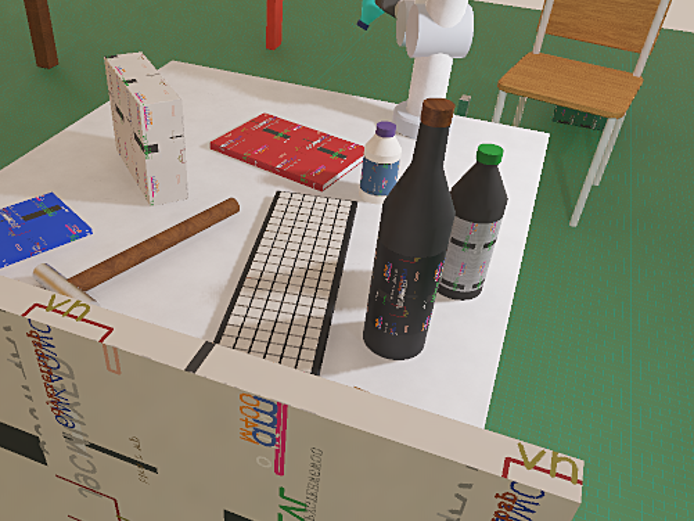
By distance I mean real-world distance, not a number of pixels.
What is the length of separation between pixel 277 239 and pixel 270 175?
214 mm

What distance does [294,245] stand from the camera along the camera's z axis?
93.1 centimetres

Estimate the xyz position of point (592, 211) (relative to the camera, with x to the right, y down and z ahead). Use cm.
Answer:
(95.4, -18.8, 271.7)

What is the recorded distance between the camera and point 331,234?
0.97 meters

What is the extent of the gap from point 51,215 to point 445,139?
0.61 m

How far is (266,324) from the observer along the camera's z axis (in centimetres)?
79.2

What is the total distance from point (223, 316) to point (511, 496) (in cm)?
61.2

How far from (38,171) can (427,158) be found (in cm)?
71.4

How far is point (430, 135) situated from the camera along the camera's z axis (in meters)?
0.65

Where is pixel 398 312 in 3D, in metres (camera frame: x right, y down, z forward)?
(0.057, 0.058, 0.747)

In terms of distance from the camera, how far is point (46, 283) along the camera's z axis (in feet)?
2.66

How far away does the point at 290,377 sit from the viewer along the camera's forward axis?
274 mm

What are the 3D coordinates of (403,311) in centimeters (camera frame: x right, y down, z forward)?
(6.3, 5.7, 74.5)

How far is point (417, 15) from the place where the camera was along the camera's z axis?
3.837 ft

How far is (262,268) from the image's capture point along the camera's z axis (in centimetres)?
88.2

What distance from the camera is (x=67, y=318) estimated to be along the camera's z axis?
28.9 cm

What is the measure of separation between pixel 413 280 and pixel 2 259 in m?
0.55

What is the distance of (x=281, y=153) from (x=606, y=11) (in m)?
1.91
